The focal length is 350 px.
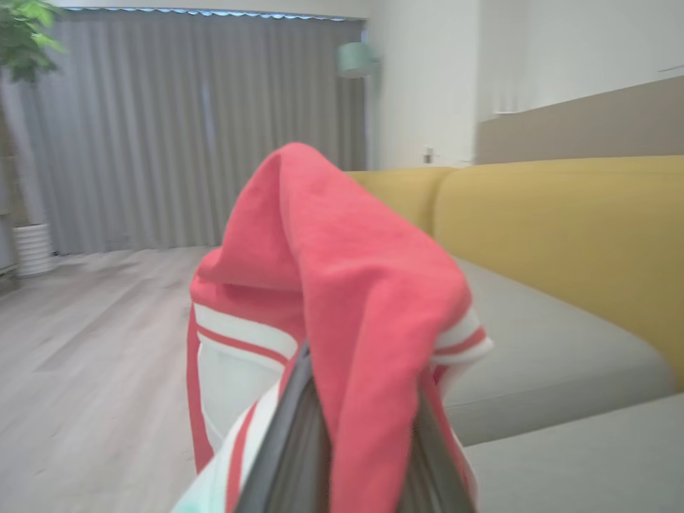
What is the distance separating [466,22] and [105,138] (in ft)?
9.838

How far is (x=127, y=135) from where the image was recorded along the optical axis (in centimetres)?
311.1

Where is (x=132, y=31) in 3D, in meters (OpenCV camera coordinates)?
(-1.758, -1.895, 2.963)

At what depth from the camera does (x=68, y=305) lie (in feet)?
6.158

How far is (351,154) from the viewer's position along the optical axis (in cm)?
357.4

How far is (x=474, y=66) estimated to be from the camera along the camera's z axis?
5.612ft

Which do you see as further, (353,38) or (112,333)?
(353,38)

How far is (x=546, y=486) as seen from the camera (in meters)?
0.290

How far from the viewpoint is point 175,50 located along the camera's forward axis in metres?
3.064

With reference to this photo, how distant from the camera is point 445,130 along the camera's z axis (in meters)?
2.033

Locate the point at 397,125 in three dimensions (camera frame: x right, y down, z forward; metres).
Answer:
(0.430, -1.020, 2.741)

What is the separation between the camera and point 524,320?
2.201ft

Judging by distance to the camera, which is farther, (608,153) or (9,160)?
(9,160)

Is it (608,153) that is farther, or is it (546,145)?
(546,145)

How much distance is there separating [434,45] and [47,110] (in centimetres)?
314.1

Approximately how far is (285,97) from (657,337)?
11.022 feet

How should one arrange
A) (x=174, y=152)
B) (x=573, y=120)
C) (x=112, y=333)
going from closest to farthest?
(x=573, y=120) → (x=112, y=333) → (x=174, y=152)

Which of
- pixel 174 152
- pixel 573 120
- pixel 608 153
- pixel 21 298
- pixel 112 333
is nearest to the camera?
pixel 608 153

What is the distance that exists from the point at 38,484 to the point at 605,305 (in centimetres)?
133.7

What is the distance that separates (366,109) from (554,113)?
249.7 centimetres

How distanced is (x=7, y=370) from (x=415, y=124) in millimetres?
2477

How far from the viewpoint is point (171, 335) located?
1.469 metres

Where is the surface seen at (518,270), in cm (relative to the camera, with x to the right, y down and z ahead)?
(52.9, 4.2, 102.9)
